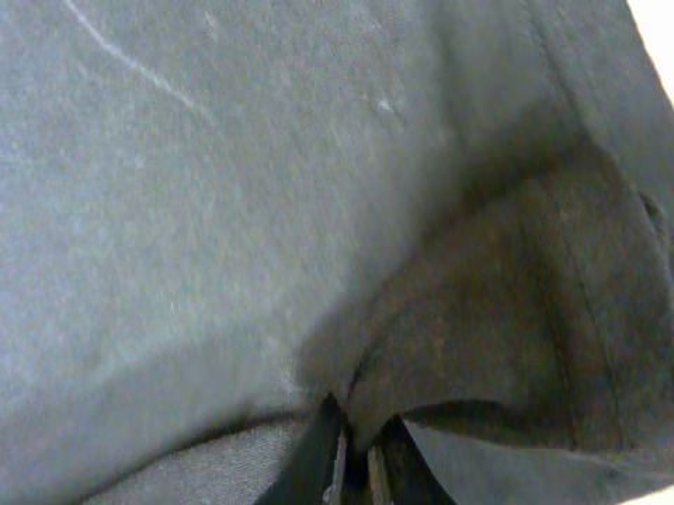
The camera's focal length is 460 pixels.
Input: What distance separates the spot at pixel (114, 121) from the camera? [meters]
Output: About 0.132m.
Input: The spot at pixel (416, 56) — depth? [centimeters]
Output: About 10.9cm.
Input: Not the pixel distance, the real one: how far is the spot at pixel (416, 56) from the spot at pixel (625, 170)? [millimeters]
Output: About 56mm.
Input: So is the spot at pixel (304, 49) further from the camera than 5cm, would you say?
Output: Yep.
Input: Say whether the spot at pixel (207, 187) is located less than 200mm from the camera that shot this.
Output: Yep.
